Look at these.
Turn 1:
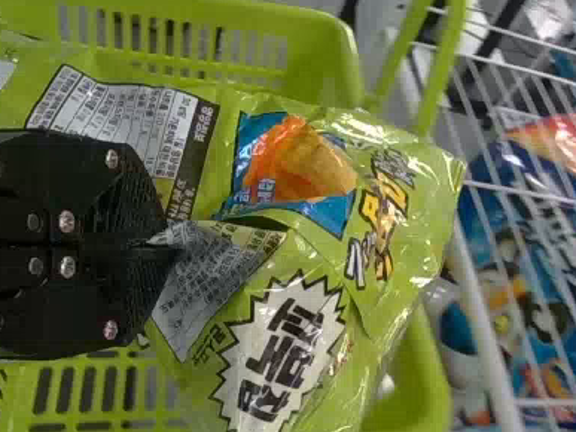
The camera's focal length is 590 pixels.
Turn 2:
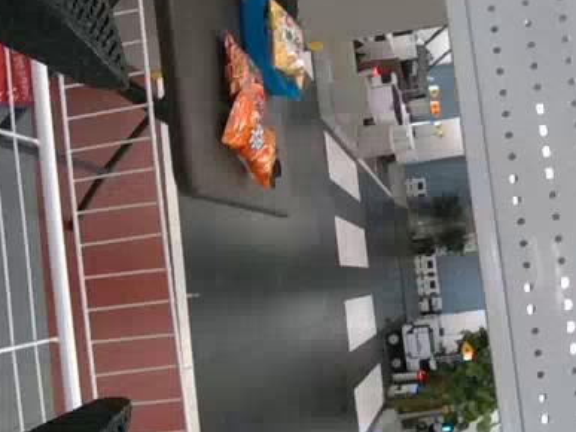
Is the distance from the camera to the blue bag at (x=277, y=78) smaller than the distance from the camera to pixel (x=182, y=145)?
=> No
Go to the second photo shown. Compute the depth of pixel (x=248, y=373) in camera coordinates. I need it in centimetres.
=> 344.8 cm
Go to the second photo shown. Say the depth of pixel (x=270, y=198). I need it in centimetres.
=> 170.5 cm
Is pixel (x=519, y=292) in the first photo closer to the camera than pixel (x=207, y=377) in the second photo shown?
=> Yes
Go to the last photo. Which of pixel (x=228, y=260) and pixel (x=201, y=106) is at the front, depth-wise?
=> Pixel (x=201, y=106)
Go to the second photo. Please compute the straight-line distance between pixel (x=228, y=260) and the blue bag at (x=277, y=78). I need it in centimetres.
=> 186.3 cm
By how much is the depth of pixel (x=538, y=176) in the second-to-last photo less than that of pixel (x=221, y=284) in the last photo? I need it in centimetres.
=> 279.2 cm
